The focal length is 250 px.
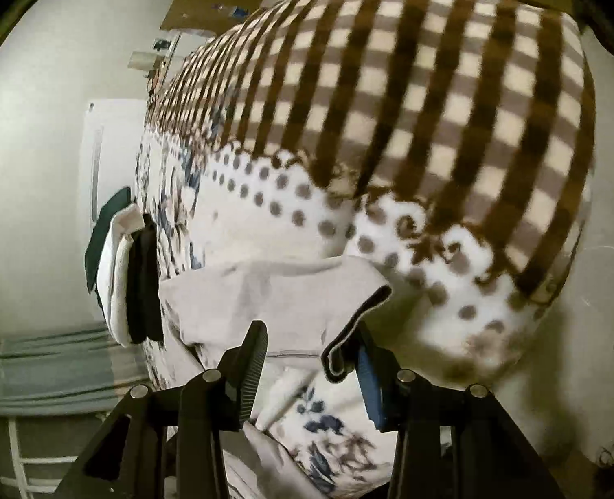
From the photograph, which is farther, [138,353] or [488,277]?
[138,353]

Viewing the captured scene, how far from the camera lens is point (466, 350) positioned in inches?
3.87

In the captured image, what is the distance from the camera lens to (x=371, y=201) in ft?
0.45

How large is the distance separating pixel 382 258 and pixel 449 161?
0.210 ft

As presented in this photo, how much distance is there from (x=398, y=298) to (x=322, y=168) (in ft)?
0.31

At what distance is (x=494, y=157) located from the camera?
0.278 feet

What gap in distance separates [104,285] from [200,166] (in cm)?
62.1

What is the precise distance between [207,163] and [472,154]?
11.32 inches

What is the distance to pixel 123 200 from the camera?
5.018 ft

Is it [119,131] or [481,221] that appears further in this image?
[119,131]

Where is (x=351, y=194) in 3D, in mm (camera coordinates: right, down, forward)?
(26, -33, 146)

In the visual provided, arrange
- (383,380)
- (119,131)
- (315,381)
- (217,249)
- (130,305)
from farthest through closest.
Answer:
1. (119,131)
2. (130,305)
3. (217,249)
4. (315,381)
5. (383,380)

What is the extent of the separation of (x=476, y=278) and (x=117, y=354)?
9.038 ft

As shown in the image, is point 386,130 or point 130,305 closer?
point 386,130

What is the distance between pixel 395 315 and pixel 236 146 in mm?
210

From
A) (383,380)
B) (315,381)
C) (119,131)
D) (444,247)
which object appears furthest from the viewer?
(119,131)

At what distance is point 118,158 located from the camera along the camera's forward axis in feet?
5.22

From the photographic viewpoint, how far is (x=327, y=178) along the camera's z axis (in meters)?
0.16

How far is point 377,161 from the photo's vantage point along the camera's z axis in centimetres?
13.1

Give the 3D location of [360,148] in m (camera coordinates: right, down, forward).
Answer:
(0.031, -0.060, 0.137)

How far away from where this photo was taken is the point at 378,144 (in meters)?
0.13

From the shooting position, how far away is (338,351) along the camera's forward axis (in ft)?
0.37

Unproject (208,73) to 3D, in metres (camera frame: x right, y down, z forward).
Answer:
(-0.162, -0.295, 0.319)
